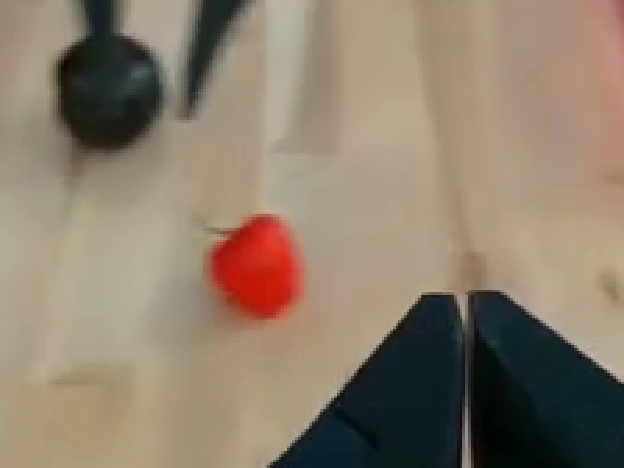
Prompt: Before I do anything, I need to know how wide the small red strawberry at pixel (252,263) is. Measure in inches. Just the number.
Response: 1.6

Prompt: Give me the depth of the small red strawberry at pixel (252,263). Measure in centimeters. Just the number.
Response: 38.7

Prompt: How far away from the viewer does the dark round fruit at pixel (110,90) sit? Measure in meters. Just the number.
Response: 0.439

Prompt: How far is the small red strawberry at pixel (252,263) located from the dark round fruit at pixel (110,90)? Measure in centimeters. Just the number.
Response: 12.2

